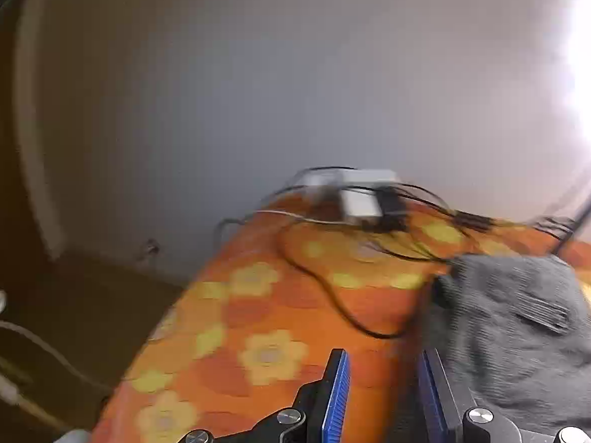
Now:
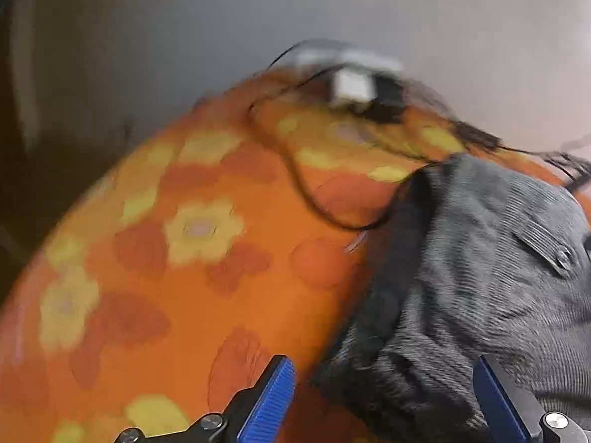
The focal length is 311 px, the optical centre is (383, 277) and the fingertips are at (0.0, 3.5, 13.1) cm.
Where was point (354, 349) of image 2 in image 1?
[409, 426]
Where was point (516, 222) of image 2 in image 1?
[517, 303]
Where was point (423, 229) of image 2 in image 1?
[444, 329]
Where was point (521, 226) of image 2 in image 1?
[521, 305]
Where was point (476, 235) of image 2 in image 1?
[486, 324]
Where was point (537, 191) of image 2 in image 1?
[531, 270]
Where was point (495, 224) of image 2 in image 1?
[500, 311]
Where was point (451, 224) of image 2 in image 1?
[465, 320]
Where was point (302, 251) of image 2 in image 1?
[355, 363]
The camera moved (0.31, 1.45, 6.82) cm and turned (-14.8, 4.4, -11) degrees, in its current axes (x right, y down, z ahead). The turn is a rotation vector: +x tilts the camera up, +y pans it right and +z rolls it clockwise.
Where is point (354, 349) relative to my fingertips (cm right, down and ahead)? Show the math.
Match in image 1: (409, 426)
Lens distortion: too large to triangulate
Depth by eye ≈ 14.0 cm
Right of the camera = (x − centre x) × depth / focal length = (354 − 383) × 14.0 / 311 = -1.3 cm
Down from the camera = (y − centre y) × depth / focal length = (349 − 277) × 14.0 / 311 = 3.2 cm
Offset = (right, down, depth) − fingertips = (-1.3, 3.2, 14.0) − (0.0, 3.5, 13.1) = (-1.3, -0.3, 0.9) cm
Is that point where the fingertips would close? maybe
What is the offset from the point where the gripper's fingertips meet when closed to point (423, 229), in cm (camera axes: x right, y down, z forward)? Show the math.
Match in image 1: (444, 329)
Lens distortion: small
Without the rotation = (444, 329) rotated by (14.8, -4.4, 11) degrees = (416, 257)
Parallax in y = 257 − 229 = 28 px
Pixels from centre = 257 − 277 = -20 px
Depth = (focal length × move down − pixels from centre × move ahead) / parallax = (311 × 1.45 − (-20) × 6.82) / 28 = (450.95 − (-136.4)) / 28 = 587.35 / 28 = 21.0 cm
Right of the camera = (x − centre x) × depth / focal length = (423 − 383) × 21.0 / 311 = 2.7 cm
Down from the camera = (y − centre y) × depth / focal length = (229 − 277) × 21.0 / 311 = -3.2 cm
Offset = (right, down, depth) − fingertips = (2.7, -3.2, 21.0) − (0.0, 3.5, 13.1) = (2.7, -6.7, 7.9) cm
Is that point where the fingertips would close? no
